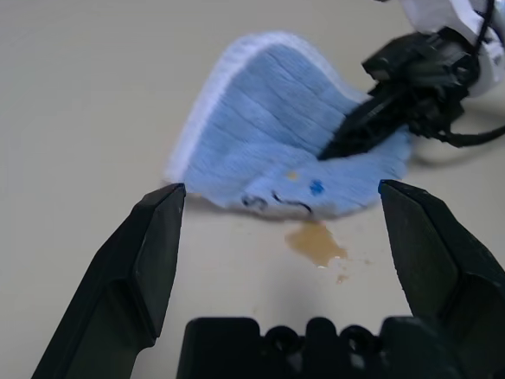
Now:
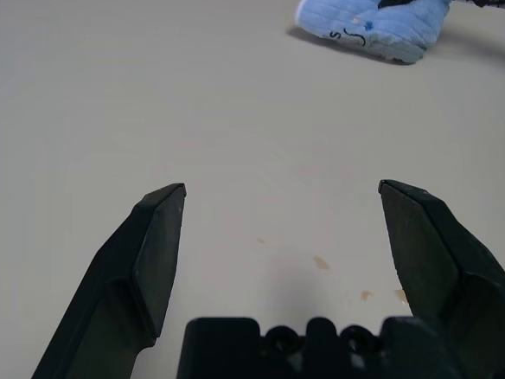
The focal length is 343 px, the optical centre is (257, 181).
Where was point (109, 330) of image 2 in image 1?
on the gripper
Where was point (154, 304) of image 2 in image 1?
on the gripper
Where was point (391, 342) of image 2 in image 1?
on the gripper
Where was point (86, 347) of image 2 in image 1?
on the gripper
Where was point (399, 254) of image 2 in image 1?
on the gripper
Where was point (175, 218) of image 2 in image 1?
on the gripper
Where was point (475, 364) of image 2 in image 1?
on the gripper
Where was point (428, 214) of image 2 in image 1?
on the gripper
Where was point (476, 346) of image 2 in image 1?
on the gripper
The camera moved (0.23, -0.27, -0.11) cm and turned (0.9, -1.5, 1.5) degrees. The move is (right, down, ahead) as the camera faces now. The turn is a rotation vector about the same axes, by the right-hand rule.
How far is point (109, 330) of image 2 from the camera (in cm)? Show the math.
In image 1: it moves with the camera, so can't triangulate
Depth by eye ≈ 7.6 cm
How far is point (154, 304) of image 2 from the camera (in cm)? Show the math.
In image 1: it moves with the camera, so can't triangulate
Depth by eye ≈ 8.9 cm
